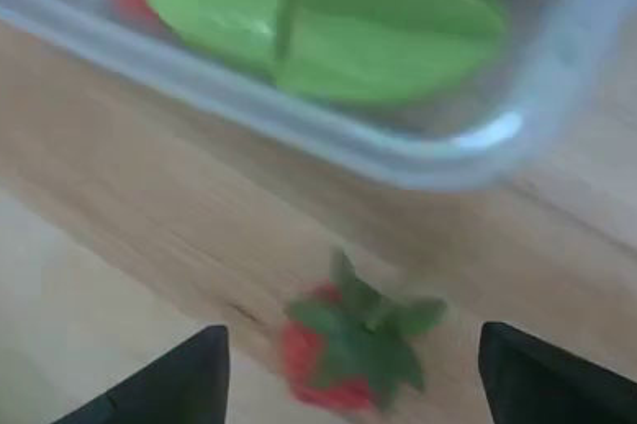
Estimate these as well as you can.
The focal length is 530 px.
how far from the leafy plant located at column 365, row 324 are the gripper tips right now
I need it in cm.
1.3 centimetres
